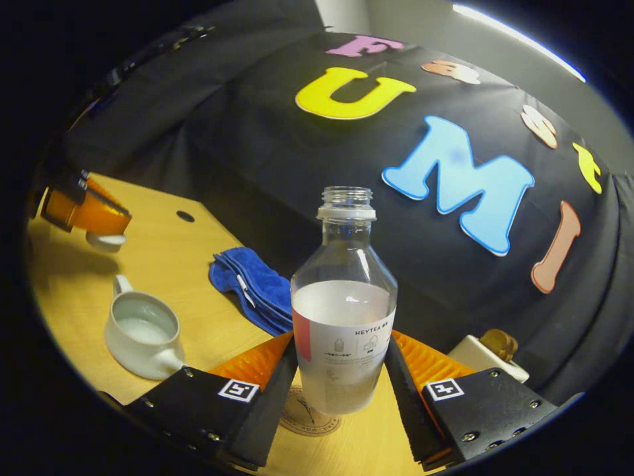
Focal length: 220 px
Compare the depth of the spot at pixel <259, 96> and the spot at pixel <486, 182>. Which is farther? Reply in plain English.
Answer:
The spot at pixel <259, 96>, by depth.
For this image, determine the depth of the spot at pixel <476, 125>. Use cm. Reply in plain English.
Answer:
The camera is 39.4 cm from the spot at pixel <476, 125>.
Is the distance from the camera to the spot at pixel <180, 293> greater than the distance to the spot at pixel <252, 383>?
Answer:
Yes.
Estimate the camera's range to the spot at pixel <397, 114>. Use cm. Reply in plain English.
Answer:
Around 46.3 cm.
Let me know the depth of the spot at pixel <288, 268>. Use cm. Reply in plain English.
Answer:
Maybe 51.7 cm.
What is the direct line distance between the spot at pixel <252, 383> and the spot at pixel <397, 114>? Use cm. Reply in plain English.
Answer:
Around 65.7 cm, point to point.
